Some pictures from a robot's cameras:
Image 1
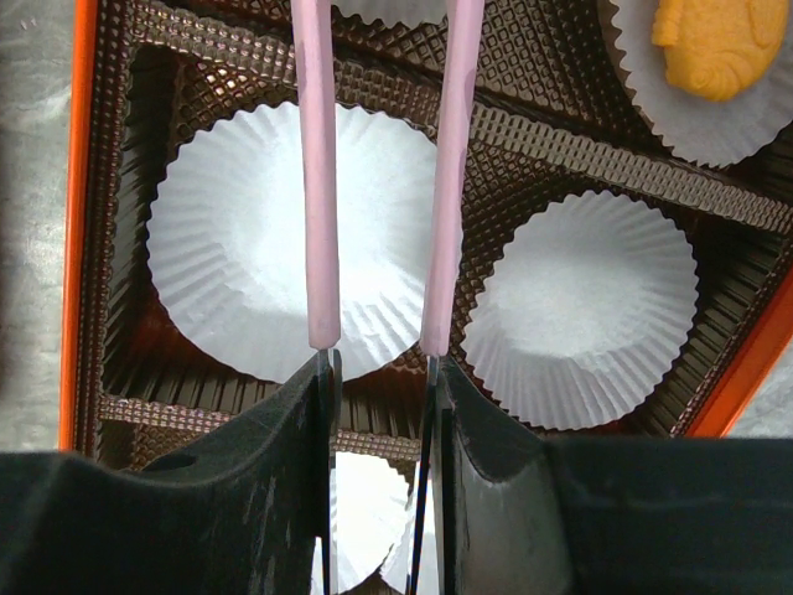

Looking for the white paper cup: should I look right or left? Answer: right
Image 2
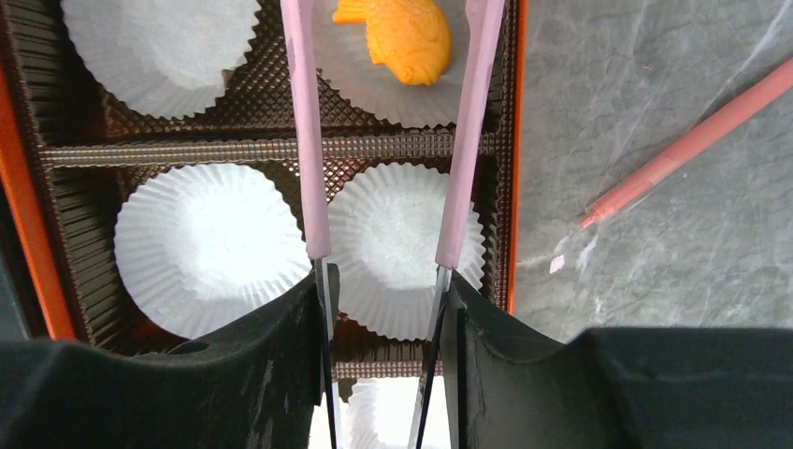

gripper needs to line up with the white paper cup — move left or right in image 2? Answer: left
